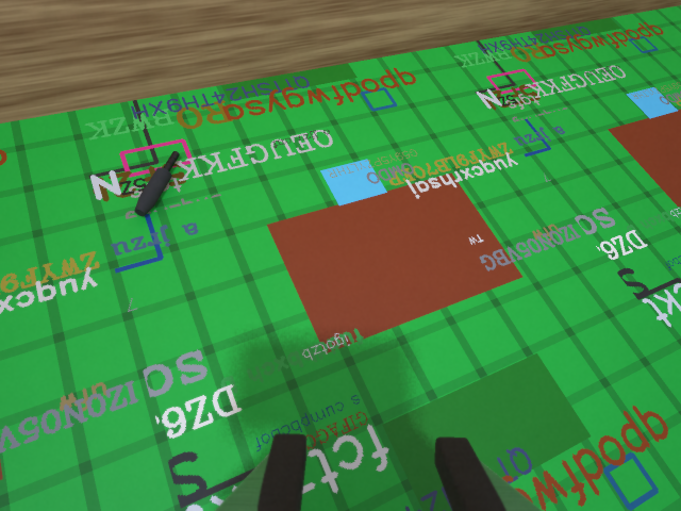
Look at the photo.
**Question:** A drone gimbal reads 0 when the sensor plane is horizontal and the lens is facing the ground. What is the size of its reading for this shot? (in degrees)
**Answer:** Approx. 33 degrees

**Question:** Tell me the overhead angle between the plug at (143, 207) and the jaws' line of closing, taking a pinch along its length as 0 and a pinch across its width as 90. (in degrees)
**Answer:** Approx. 76 degrees

